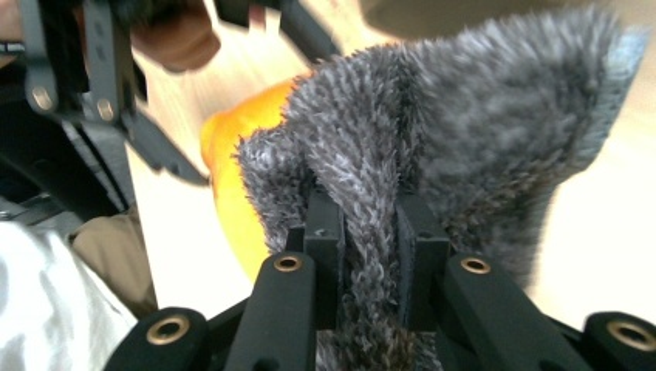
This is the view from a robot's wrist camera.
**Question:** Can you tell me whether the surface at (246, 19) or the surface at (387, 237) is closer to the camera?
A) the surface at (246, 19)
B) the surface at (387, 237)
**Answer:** B

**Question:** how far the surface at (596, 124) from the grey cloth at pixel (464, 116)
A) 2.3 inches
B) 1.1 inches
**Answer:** B

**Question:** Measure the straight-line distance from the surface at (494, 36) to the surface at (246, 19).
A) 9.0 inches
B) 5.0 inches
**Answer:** B

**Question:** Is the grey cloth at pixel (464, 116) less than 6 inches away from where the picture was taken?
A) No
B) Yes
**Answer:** B

